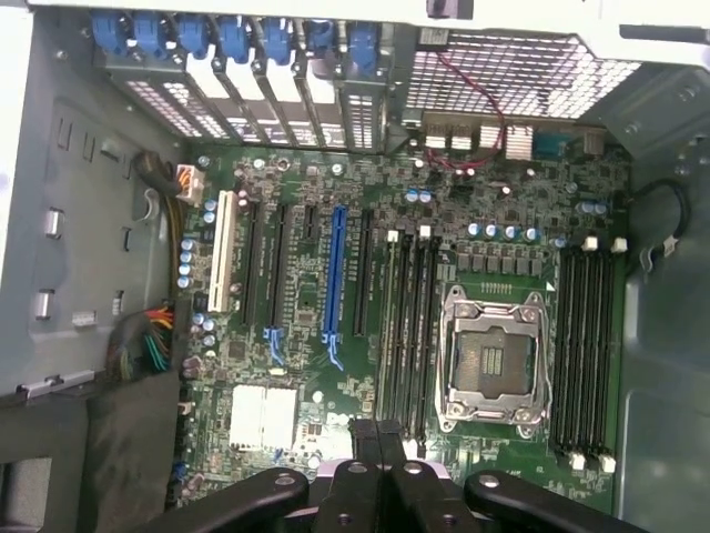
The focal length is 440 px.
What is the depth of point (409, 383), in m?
0.309
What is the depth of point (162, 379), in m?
0.271
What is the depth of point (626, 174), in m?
0.315
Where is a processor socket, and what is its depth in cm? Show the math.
Position in the image: (492, 365)
Endpoints: (490, 422), (497, 303)
Span in the image = √((497 − 490)² + (422 − 303)²) = 119 px
Real span ≈ 8.4 cm
Depth = focal length × real span / span in the image = 440 × 8.4 / 119 = 31.1 cm
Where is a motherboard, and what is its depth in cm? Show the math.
Position in the image: (433, 297)
Endpoints: (192, 324), (621, 331)
Span in the image = √((621 − 192)² + (331 − 324)²) = 429 px
Real span ≈ 30.5 cm
Depth = focal length × real span / span in the image = 440 × 30.5 / 429 = 31.3 cm
